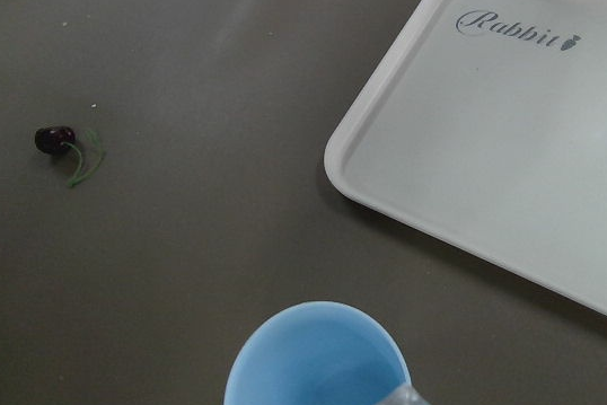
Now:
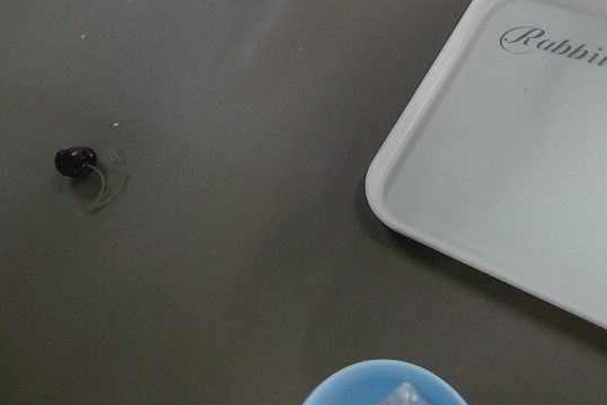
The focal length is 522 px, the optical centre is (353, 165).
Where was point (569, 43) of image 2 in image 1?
[519, 25]
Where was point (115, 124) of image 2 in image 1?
[93, 105]
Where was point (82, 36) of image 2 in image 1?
[64, 23]
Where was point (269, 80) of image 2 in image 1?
[239, 63]
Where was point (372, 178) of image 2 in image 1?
[331, 151]
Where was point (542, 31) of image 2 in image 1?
[495, 14]
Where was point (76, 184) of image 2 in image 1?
[55, 161]
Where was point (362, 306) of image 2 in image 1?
[319, 268]
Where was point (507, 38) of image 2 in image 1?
[462, 22]
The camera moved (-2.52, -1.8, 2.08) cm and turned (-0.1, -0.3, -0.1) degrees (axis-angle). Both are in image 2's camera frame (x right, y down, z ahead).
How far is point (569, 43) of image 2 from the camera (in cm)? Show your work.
Match in image 1: (519, 25)
Lens distortion: small
Without the rotation = (519, 25) rotated by (0.1, 0.3, 0.1) degrees = (522, 24)
Disparity in x = 522 - 569 = -47 px
Pixels from centre = 522 - 353 = 169 px
Depth = (focal length * move right - pixels from centre * move ahead) / disparity = (522 * (-2.52) - 169 * 2.08) / (-47) = (-1315.44 - 351.52) / (-47) = -1666.96 / (-47) = 35.5 cm
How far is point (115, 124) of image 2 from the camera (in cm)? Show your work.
Match in image 1: (93, 105)
Lens distortion: small
Without the rotation = (93, 105) rotated by (0.1, 0.3, 0.1) degrees = (96, 104)
Disparity in y = 104 - 124 = -20 px
Pixels from centre = 104 - 165 = -61 px
Depth = (focal length * move down - pixels from centre * move ahead) / disparity = (522 * (-1.8) - (-61) * 2.08) / (-20) = (-939.6 - (-126.88)) / (-20) = -812.72 / (-20) = 40.6 cm
